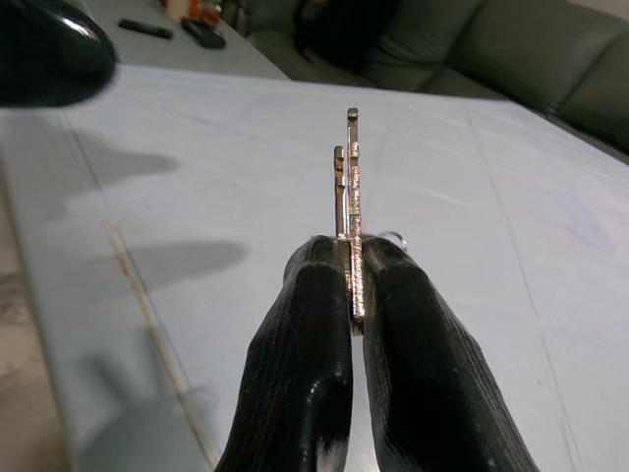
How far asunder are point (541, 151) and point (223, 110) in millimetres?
420

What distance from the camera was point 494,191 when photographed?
0.349m

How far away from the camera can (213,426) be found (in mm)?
123

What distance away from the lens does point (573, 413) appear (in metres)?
0.174

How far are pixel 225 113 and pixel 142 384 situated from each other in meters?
0.213

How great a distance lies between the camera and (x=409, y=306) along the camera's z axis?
68 mm

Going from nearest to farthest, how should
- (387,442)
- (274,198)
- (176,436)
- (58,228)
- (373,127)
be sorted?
(387,442)
(176,436)
(58,228)
(274,198)
(373,127)

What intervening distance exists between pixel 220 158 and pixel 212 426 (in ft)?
0.529

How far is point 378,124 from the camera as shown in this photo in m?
0.381

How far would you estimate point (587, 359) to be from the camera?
0.206 metres

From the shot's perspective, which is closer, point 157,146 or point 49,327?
point 49,327

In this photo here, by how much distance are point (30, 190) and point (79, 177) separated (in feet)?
0.069

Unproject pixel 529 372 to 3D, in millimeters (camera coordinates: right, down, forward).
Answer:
(101, 65, 185)

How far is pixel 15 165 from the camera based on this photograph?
19.3cm

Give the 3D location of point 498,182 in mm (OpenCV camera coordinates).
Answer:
(172, -47, 368)

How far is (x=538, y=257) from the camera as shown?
278 millimetres

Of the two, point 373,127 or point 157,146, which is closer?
point 157,146

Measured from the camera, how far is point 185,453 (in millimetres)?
121

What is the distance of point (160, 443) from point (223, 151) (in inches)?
6.81

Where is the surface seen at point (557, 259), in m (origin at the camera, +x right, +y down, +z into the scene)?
(0.176, 0.019, 0.286)

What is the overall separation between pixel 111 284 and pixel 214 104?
18.4 cm

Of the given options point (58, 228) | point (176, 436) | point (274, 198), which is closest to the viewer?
point (176, 436)
